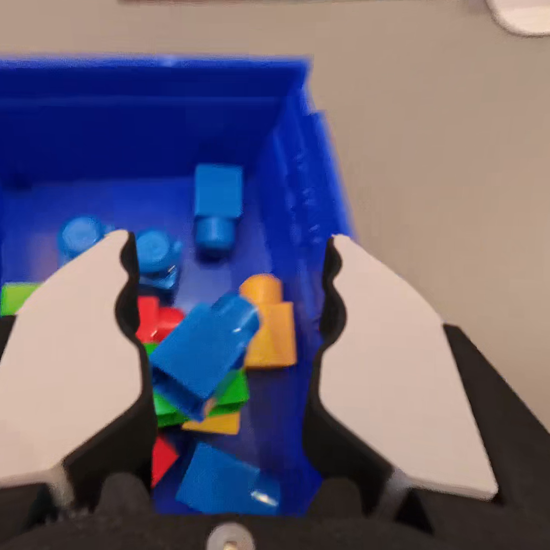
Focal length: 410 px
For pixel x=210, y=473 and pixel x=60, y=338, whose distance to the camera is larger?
pixel x=210, y=473
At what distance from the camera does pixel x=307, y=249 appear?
24.5 centimeters
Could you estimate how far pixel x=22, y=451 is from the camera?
6.0 centimeters
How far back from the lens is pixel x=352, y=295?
10.1 centimeters
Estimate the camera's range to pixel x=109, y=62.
20.5 centimeters
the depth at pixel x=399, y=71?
39.1 centimeters
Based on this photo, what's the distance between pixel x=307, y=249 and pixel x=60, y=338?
17.9 centimeters
